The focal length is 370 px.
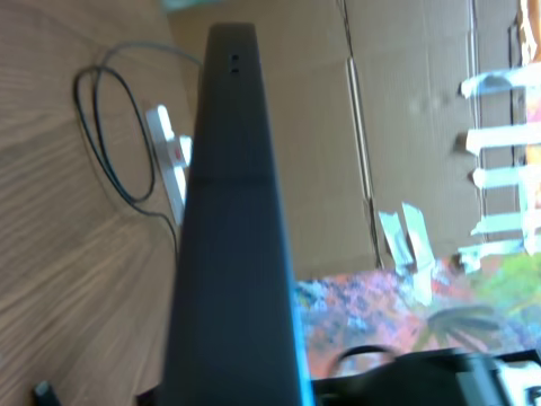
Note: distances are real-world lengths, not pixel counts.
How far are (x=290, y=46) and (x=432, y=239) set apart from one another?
68.5cm

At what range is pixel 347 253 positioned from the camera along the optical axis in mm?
1113

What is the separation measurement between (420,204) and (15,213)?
103.7 cm

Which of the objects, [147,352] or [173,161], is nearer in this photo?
[147,352]

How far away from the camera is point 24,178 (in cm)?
26.7

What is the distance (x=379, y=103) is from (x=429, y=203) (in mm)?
325

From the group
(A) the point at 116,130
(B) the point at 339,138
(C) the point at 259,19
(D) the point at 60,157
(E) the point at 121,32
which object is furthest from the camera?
(B) the point at 339,138

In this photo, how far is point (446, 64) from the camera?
99.1 cm

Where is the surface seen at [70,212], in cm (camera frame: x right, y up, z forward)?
(-18.4, -0.9, 32.1)

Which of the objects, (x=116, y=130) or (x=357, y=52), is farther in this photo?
(x=357, y=52)

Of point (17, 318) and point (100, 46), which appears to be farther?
point (100, 46)

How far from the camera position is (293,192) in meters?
1.056

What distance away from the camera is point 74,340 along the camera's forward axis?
293mm

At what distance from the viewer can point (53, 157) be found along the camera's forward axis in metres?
0.311

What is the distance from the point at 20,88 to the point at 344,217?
912 mm

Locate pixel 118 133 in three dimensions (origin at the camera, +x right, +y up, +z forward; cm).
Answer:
(-20.0, 9.1, 46.7)

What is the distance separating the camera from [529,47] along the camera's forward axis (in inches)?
38.79

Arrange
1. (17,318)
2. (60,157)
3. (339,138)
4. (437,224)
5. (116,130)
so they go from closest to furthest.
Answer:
(17,318) → (60,157) → (116,130) → (339,138) → (437,224)

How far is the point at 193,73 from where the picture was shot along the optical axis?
957mm

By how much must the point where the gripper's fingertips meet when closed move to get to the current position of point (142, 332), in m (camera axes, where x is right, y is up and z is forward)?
(-0.144, -0.120, 0.330)

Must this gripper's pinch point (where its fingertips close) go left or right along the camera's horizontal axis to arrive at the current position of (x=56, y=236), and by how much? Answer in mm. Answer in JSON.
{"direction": "left", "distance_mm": 172}

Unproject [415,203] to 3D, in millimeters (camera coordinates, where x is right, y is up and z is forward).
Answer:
(412, -2, 1085)

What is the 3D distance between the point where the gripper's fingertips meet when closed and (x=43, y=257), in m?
0.245

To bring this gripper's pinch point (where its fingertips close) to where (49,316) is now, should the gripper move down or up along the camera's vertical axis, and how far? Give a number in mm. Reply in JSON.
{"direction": "down", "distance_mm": 53}

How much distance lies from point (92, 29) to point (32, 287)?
1.129 ft

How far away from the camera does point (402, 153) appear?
1045 millimetres

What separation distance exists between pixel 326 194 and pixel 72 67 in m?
0.789
